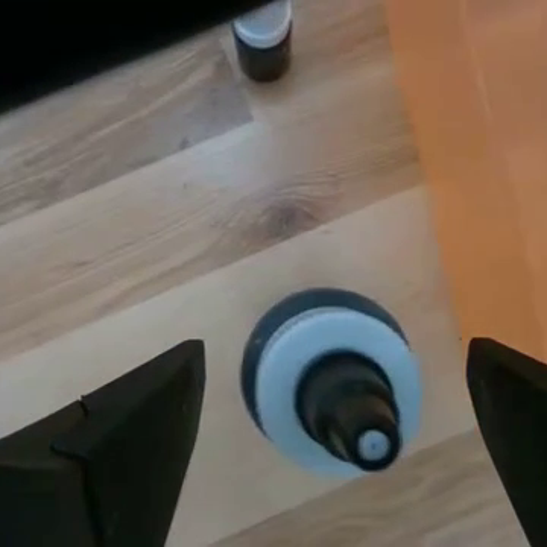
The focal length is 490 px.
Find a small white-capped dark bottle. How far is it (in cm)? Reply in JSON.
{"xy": [263, 52], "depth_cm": 15.1}
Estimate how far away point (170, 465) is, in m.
0.086
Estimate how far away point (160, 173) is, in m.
0.173
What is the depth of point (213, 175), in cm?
17.4
